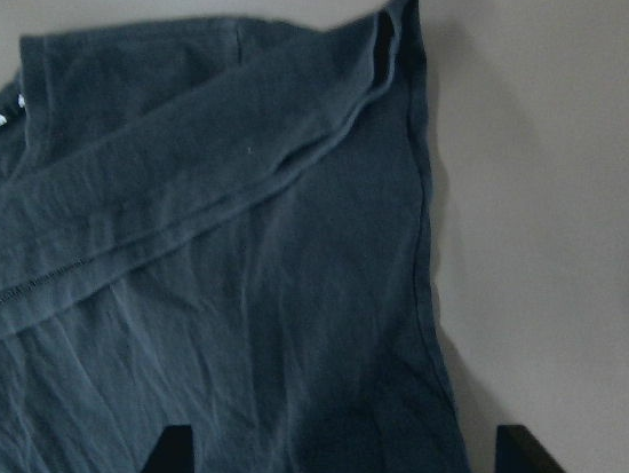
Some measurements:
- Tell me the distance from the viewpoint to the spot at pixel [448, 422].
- 230 millimeters
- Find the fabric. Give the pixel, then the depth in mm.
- [222, 269], 264 millimeters
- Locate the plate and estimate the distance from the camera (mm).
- not in this picture
